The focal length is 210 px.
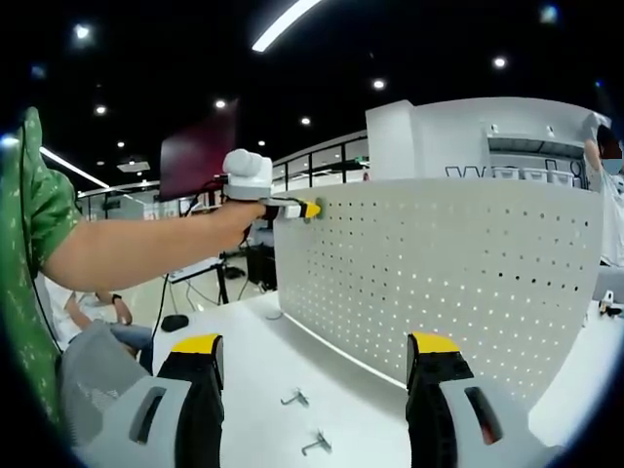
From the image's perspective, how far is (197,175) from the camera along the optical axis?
72.9 centimetres

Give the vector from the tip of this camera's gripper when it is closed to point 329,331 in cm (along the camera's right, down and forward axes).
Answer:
(2.1, 15.6, 32.6)

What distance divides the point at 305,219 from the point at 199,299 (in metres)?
2.586

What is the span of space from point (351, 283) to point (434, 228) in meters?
0.190

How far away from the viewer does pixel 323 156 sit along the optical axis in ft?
14.693

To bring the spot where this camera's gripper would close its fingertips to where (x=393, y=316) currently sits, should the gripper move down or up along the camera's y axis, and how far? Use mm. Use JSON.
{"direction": "down", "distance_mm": 70}

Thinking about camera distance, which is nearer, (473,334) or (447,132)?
(473,334)

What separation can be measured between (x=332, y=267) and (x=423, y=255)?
0.637 ft

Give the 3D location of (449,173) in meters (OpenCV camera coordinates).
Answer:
(1.696, -0.865, 2.098)

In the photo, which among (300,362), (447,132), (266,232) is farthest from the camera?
(266,232)

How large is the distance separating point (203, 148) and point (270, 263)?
209.3 cm

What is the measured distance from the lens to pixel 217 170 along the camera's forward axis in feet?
2.232

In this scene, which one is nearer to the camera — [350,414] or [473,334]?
[473,334]

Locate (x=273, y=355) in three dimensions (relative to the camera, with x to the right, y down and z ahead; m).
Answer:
(-0.098, 0.267, 0.425)

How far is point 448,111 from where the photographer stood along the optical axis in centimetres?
187.9

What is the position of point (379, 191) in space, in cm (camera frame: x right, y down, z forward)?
(10.0, -7.8, 30.5)

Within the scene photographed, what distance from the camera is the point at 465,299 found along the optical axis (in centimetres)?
21.5

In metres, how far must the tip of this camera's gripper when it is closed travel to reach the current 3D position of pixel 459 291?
0.206

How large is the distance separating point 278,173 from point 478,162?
15.945 feet

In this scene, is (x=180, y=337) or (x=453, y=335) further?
(x=180, y=337)

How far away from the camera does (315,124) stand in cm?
381.9

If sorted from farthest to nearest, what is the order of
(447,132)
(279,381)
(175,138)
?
(447,132), (175,138), (279,381)

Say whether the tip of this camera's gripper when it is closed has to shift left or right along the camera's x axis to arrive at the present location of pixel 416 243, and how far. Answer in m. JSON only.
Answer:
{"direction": "right", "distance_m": 0.133}

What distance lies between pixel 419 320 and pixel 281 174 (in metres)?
5.610

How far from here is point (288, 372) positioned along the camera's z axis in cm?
36.7

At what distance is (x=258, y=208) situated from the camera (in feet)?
1.157

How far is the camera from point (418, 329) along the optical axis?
0.276 metres
